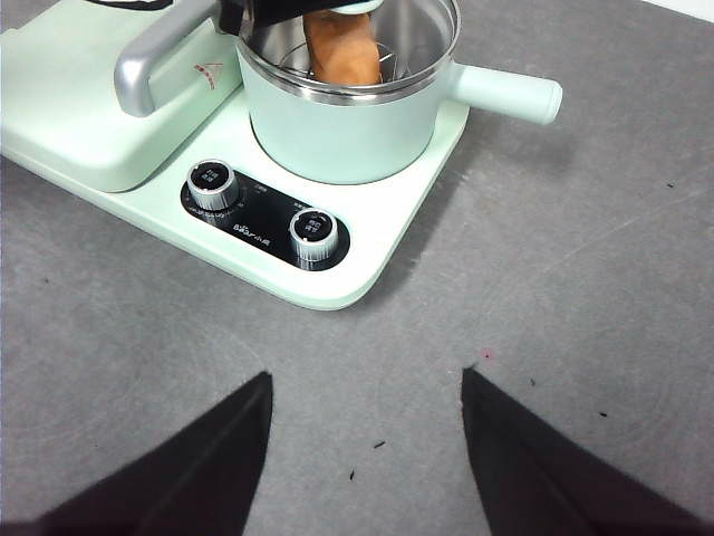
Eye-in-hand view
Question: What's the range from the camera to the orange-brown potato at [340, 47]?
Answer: 0.350 m

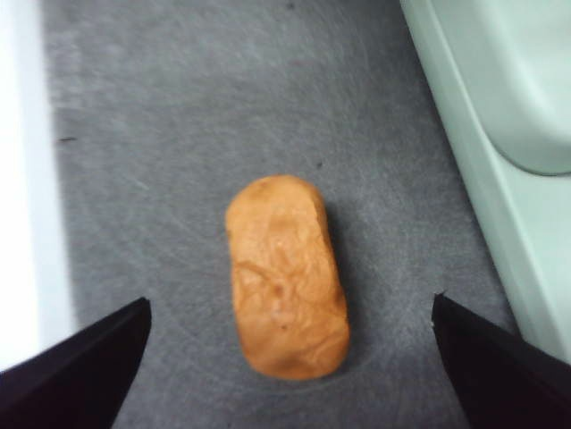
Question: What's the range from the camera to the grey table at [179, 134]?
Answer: 0.235 m

